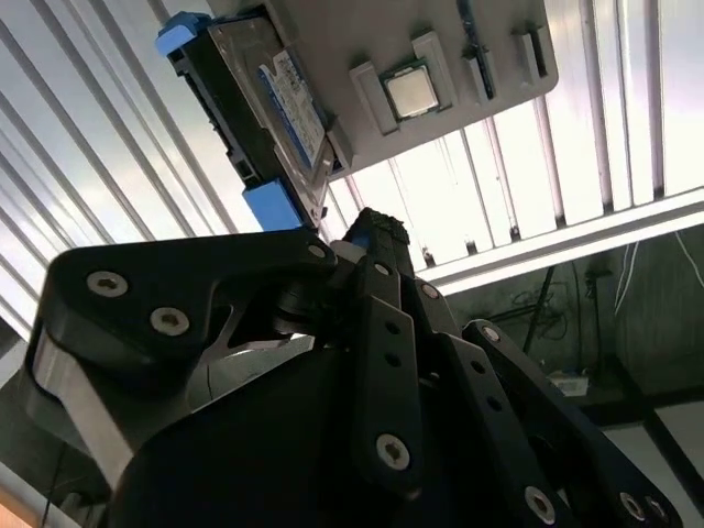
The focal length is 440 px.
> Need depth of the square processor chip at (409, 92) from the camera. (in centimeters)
31.7 centimeters
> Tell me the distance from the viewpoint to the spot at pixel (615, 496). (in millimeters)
77 millimeters
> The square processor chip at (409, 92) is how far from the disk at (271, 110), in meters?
0.141 meters
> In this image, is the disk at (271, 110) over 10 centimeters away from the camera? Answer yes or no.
Yes
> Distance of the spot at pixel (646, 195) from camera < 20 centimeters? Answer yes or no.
No
